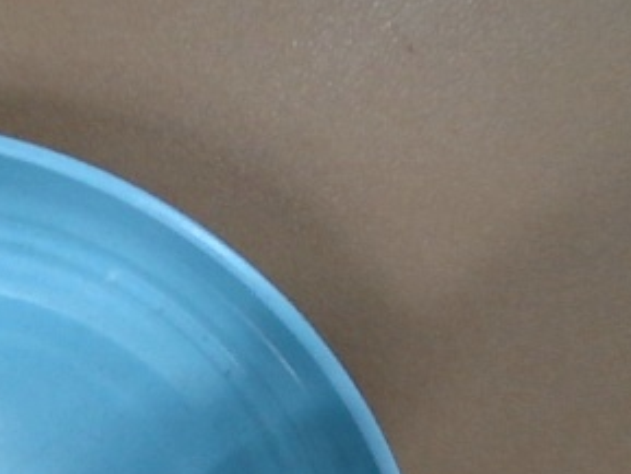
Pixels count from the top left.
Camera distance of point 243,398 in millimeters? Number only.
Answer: 162
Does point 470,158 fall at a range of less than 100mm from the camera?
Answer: No.
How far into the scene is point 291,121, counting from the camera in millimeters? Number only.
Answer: 170
